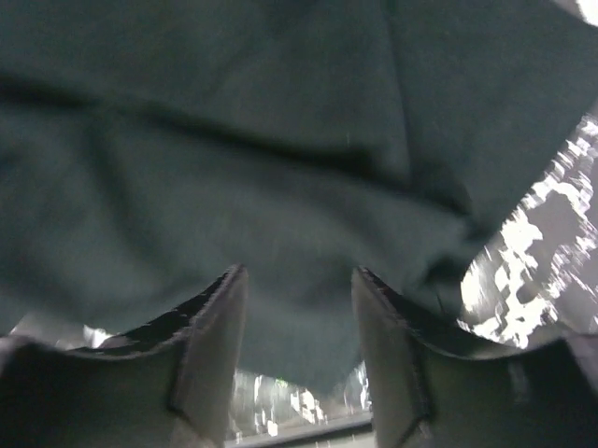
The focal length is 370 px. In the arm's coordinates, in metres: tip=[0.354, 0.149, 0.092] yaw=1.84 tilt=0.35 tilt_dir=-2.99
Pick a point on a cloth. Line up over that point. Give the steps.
Cloth: pixel (308, 140)
Spot straight below the gripper: (293, 190)
Error right in the image ~ 0.010 m
Error up in the image ~ 0.032 m
Image right, in the arm's axes = (cos(yaw), sin(yaw)) = (cos(1.84), sin(1.84)) = (-0.266, 0.964)
Image up, in the arm's axes = (-sin(yaw), cos(yaw)) = (-0.964, -0.266)
Move = error right * image right + error up * image up = 0.010 * (-0.266, 0.964) + 0.032 * (-0.964, -0.266) = (-0.034, 0.001) m
New position = tip + move = (0.354, 0.149) + (-0.034, 0.001) = (0.320, 0.150) m
Length of the move = sqrt((-0.034)**2 + 0.001**2) = 0.034 m
Lined up to begin with (within 0.02 m)? 0.034 >= 0.02, so no
